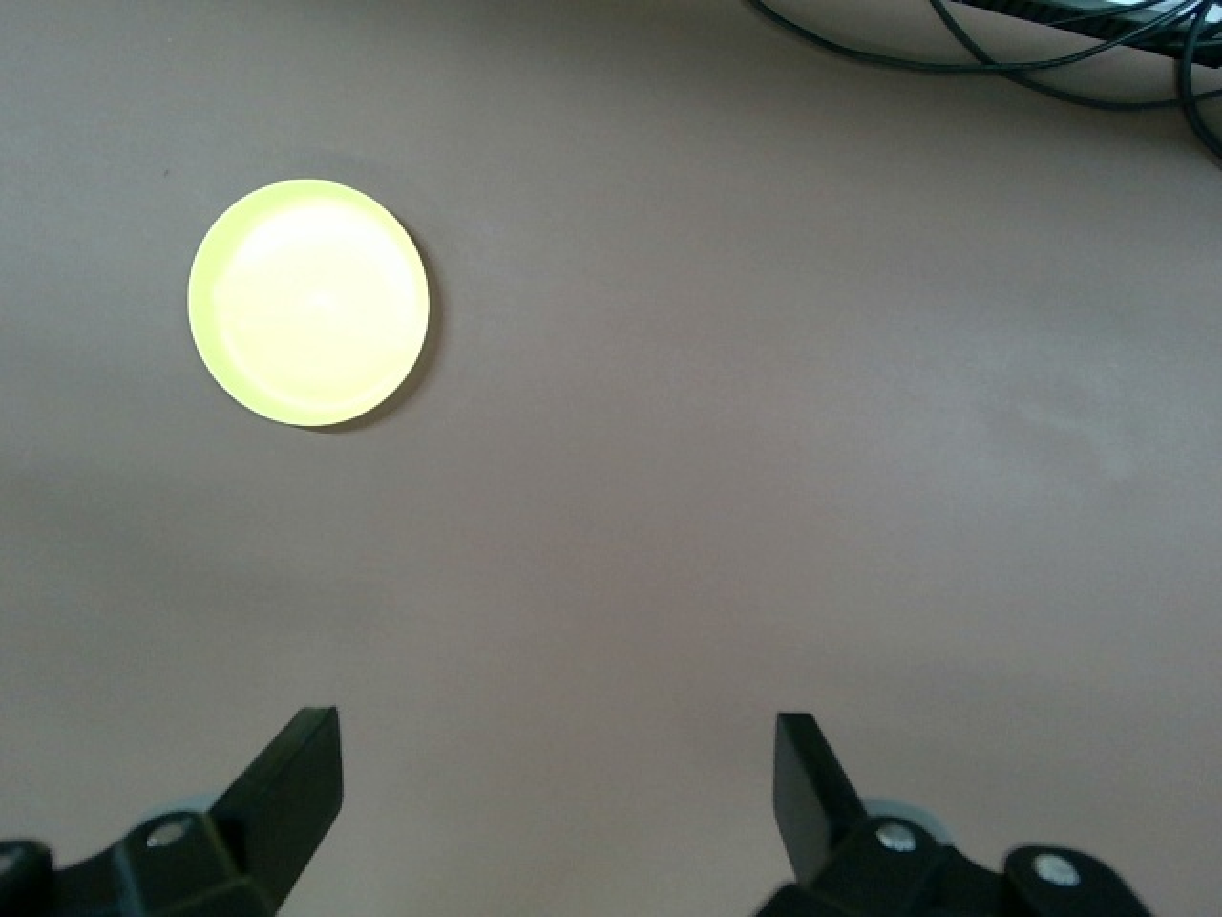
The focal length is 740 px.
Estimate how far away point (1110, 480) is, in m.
0.568
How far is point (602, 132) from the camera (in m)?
0.563
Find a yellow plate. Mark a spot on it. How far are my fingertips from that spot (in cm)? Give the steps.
Where the fingertips would meet: pixel (567, 730), depth: about 16.4 cm
Yellow plate: pixel (308, 291), depth: about 57.0 cm
Ahead = object depth - fingertip depth = 57.0 - 16.4 = 40.6 cm
Right of the fingertips: about -22.7 cm
Down from the fingertips: about -19.2 cm
Total distance = sqrt(ahead^2 + right^2 + down^2) = sqrt(40.6^2 + (-22.7)^2 + (-19.2)^2) = 50.3 cm
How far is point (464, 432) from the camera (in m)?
0.576
